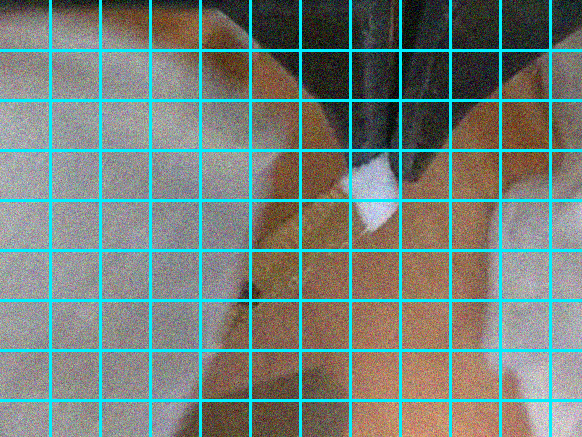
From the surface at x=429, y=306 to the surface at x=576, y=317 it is 5.8 centimeters.
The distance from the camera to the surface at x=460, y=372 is 26.0 centimeters.
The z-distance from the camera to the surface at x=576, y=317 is 19.9 centimeters.
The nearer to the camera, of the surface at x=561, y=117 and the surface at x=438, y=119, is the surface at x=438, y=119.
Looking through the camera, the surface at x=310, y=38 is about 8.7 centimeters away.
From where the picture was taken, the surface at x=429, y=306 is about 25.0 centimeters away.
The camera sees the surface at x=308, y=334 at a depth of 26.5 centimeters.
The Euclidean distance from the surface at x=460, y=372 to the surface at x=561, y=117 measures 9.3 centimeters.
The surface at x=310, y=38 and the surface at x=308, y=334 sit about 18.6 centimeters from each other.
